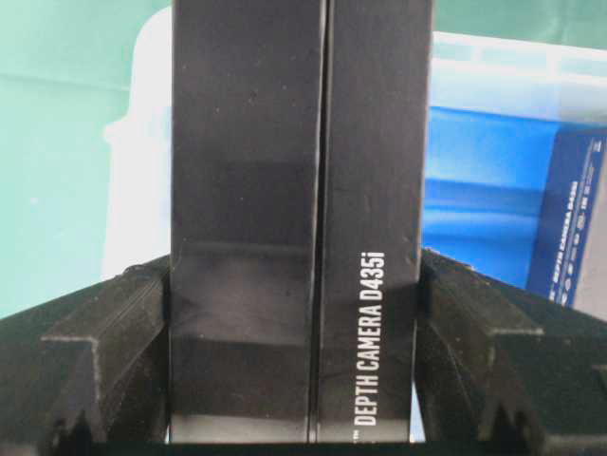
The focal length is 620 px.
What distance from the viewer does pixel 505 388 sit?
0.288 ft

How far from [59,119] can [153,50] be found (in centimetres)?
19.9

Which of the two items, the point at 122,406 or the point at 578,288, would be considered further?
the point at 578,288

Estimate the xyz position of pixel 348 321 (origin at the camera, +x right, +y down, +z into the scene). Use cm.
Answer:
(1.0, 1.7, 12.2)

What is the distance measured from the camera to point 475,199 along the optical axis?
0.382 meters

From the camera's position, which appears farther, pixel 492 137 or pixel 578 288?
pixel 492 137

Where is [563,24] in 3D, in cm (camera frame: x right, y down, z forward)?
(17.0, -13.6, 39.7)

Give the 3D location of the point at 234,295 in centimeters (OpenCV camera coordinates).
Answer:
(-1.3, 1.2, 12.1)

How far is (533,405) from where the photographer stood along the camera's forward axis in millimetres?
79

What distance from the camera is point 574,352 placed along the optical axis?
0.085 metres

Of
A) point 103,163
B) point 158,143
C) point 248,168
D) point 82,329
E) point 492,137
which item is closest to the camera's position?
point 82,329

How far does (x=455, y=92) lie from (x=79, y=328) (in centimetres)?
27.2

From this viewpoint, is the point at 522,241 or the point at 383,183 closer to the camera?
the point at 383,183

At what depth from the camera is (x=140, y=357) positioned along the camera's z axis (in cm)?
12.5

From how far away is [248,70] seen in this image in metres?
0.115

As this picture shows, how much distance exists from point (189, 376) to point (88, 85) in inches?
14.37

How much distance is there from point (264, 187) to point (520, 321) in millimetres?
52

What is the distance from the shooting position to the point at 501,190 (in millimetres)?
381

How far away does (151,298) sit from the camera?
0.385 feet

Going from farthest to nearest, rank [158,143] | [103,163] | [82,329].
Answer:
1. [103,163]
2. [158,143]
3. [82,329]

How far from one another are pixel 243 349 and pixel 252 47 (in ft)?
0.190

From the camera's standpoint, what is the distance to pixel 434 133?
37.9 cm

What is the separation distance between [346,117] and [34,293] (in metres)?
0.414
